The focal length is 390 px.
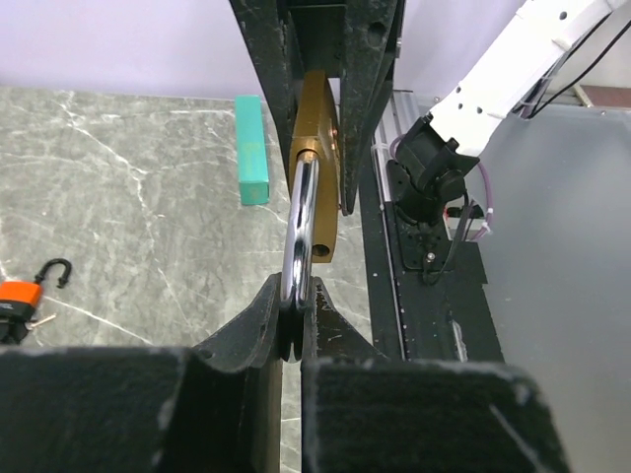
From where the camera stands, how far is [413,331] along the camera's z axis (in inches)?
18.24

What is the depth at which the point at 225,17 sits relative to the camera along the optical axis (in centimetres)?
60.8

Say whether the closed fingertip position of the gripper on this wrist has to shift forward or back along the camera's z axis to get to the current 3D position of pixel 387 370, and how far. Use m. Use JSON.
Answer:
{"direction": "back", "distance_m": 0.116}

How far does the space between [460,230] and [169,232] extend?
0.388 metres

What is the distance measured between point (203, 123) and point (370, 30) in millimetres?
551

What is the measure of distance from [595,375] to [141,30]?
0.809m

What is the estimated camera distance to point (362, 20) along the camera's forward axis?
5.53 inches

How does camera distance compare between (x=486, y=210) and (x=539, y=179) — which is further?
(x=539, y=179)

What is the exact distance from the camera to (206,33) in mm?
628

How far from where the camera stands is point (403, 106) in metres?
0.707

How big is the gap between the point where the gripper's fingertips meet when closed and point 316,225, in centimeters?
2.5

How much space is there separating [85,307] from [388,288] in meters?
0.369

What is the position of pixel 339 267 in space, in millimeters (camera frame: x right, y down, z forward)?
(33, 37, 508)

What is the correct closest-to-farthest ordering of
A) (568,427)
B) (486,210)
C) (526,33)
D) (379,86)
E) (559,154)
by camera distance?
(379,86)
(526,33)
(568,427)
(486,210)
(559,154)

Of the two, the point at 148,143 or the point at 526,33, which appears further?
the point at 148,143

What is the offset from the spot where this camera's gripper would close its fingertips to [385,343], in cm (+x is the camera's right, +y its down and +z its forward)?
(9.0, 10.6, 30.9)

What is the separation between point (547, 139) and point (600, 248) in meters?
0.234

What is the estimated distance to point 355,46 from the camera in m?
0.146

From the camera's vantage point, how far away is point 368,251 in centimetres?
52.9

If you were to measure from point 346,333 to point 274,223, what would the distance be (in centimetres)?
45.4

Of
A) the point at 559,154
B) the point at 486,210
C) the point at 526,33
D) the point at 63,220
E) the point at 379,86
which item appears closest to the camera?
the point at 379,86

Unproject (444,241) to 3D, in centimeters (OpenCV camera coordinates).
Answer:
(17.9, 0.4, 53.1)

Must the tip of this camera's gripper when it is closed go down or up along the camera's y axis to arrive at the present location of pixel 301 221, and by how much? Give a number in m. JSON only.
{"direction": "up", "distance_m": 0.023}

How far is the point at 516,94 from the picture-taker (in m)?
0.392

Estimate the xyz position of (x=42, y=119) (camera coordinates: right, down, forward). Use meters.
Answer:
(-0.437, -0.192, 0.615)

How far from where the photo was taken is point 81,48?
644 millimetres

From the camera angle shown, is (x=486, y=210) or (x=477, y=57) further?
(x=477, y=57)
